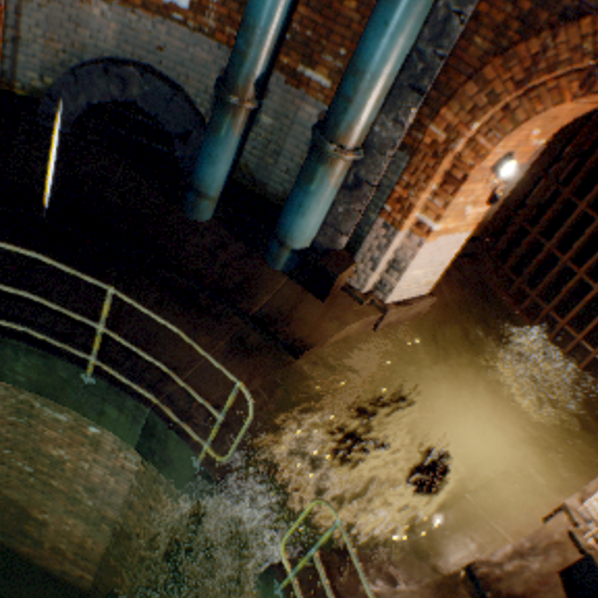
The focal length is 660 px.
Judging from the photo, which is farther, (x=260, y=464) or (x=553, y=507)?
(x=553, y=507)

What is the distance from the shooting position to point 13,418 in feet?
25.5

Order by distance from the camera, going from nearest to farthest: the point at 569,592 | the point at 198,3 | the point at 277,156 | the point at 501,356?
the point at 569,592
the point at 198,3
the point at 277,156
the point at 501,356

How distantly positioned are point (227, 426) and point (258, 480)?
685 mm

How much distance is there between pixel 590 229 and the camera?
965 centimetres

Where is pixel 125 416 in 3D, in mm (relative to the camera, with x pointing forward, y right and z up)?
(6704, -1826, -1237)

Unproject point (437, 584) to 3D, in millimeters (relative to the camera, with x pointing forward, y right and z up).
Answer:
(6351, 1314, -2779)

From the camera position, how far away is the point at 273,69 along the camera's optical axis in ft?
26.4

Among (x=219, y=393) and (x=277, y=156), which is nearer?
(x=219, y=393)

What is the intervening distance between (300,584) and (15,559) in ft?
20.8

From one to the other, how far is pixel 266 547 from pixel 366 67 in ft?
16.1

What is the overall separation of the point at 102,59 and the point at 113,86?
1.15 ft

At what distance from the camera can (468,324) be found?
9994mm

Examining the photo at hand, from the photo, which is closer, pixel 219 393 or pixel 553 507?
pixel 219 393

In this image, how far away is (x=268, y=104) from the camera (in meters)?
8.26

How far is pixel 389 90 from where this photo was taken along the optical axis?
748 cm

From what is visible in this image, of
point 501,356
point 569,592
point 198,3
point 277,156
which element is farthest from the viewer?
point 501,356

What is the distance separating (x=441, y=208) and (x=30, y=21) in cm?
529

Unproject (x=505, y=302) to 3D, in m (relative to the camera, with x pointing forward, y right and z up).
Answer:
(10.68, 3.13, -0.10)

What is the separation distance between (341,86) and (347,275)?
2.34 metres

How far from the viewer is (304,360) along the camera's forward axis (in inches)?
314

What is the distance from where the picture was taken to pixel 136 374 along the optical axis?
267 inches

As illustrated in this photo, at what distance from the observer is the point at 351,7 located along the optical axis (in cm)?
744
